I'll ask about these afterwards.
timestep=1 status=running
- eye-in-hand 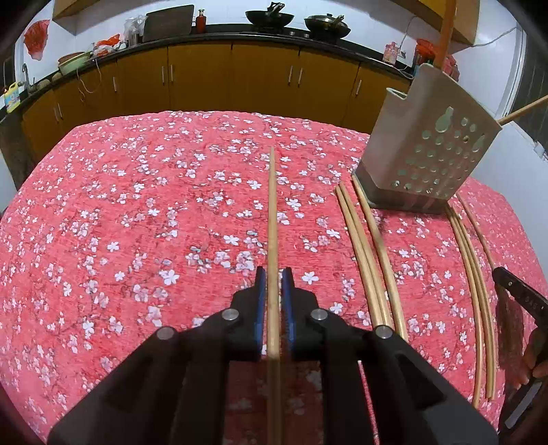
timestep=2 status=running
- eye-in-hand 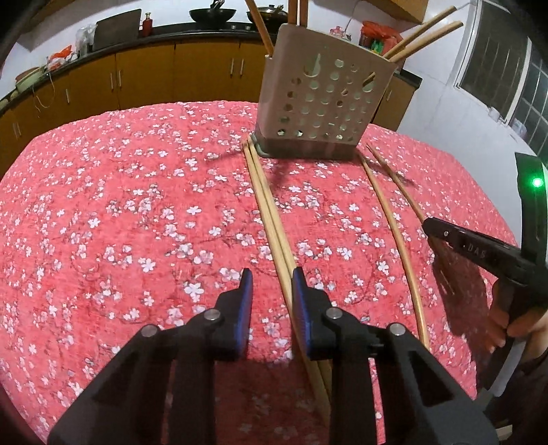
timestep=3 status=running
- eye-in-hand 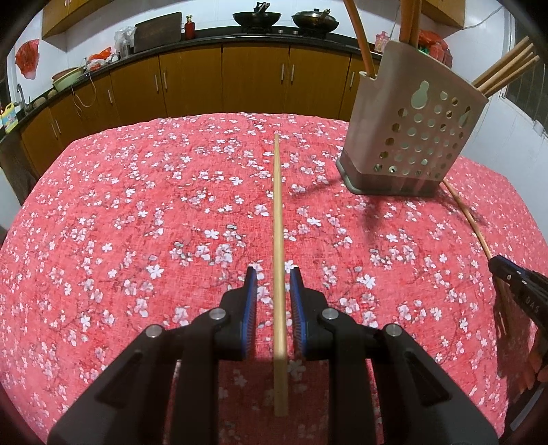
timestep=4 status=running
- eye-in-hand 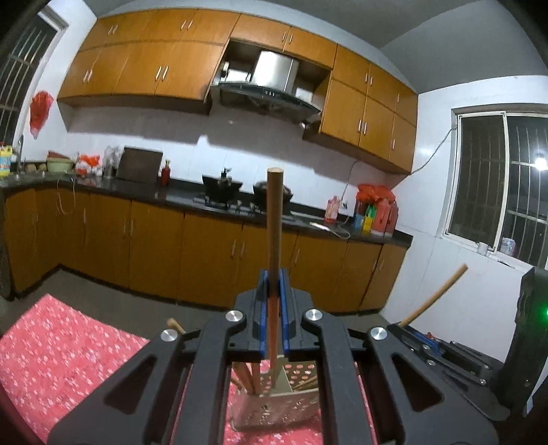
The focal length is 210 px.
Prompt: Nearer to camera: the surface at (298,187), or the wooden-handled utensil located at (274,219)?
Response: the wooden-handled utensil located at (274,219)

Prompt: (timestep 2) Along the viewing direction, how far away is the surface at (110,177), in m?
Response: about 0.162 m

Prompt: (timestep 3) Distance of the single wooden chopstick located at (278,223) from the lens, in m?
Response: about 0.147 m

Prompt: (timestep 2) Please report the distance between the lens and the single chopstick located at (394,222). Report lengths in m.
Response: about 0.187 m

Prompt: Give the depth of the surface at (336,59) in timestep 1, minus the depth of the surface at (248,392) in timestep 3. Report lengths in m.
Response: 0.821 m

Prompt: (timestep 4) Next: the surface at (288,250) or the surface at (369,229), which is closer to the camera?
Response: the surface at (288,250)

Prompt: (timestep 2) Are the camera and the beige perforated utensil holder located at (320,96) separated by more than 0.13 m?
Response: yes

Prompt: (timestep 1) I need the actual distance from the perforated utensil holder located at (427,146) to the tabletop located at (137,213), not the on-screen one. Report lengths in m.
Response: about 0.247 m

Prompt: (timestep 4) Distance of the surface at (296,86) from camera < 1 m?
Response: no

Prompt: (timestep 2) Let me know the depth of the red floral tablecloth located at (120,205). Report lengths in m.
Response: about 0.145 m

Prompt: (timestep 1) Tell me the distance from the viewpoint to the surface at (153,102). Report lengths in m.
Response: about 1.018 m

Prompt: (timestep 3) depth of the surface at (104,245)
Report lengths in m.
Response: about 0.132 m

